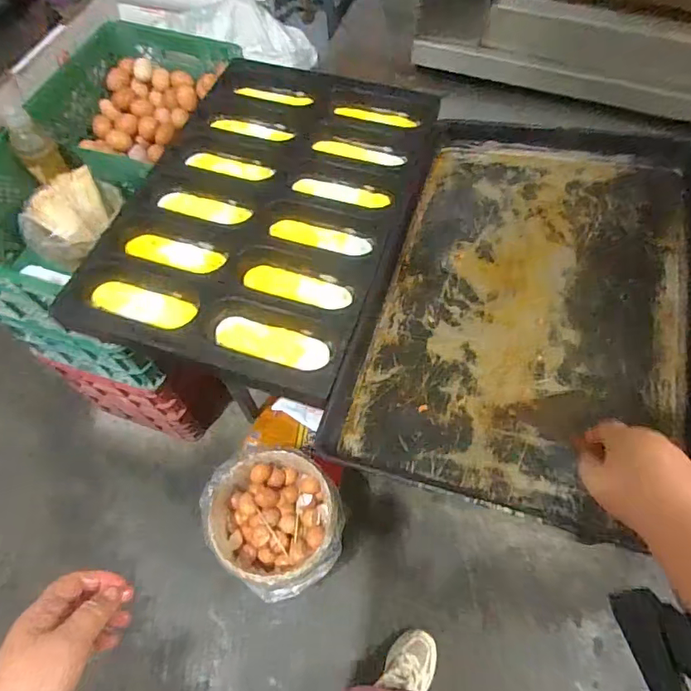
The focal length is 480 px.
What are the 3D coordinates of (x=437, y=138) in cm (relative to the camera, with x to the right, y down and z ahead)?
(15.7, -35.5, 83.0)

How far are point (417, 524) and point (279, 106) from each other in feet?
3.366

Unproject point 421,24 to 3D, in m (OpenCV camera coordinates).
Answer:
(0.144, -0.609, 0.919)

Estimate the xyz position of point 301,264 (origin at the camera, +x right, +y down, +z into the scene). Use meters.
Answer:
(-0.065, -0.119, 0.711)

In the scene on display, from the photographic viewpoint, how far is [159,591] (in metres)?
1.164

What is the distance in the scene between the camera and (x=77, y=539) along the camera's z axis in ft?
4.030

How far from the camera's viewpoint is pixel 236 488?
1104 millimetres

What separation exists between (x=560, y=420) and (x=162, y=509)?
3.484 ft

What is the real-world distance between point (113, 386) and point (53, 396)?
0.517m

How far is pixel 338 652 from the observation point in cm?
116.6

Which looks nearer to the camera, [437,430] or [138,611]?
[437,430]

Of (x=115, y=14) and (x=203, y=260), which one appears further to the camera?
(x=115, y=14)

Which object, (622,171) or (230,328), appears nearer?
(230,328)

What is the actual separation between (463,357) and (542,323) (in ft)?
0.383

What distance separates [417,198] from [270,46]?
2.565 ft

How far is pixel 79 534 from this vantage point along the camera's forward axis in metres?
1.236

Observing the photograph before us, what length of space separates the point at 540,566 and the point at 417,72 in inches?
46.57

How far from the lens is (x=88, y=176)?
0.918 metres

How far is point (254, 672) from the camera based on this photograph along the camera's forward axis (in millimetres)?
1101

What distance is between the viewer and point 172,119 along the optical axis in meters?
1.066

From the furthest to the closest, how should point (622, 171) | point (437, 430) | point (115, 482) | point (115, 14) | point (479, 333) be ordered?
point (115, 482), point (115, 14), point (622, 171), point (479, 333), point (437, 430)

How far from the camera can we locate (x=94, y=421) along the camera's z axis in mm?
1404

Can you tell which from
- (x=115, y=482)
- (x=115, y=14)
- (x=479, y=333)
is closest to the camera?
(x=479, y=333)
